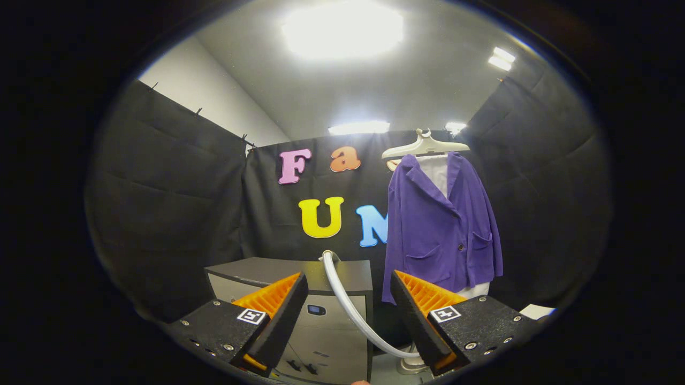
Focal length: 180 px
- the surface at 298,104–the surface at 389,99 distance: 1.4 m
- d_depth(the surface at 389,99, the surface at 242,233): 1.1 m
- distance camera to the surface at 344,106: 2.3 m
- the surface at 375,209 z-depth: 1.1 m
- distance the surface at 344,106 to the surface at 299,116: 0.7 m
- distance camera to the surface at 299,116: 2.5 m
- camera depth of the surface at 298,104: 2.1 m
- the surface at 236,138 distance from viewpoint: 1.2 m
